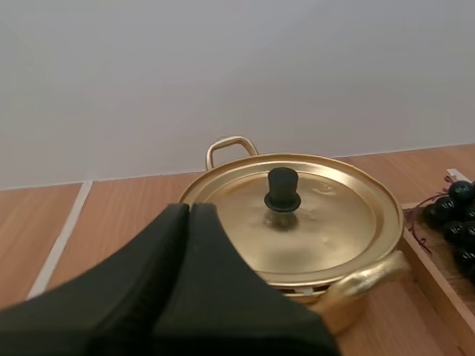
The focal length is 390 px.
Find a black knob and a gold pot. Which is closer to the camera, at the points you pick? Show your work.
Black knob: at (282, 199), depth ≈ 29.2 cm
Gold pot: at (320, 237), depth ≈ 26.4 cm
Compare the depths: 26.4 < 29.2
Answer: gold pot
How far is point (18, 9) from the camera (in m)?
0.419
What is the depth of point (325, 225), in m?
0.277
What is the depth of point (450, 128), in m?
0.520
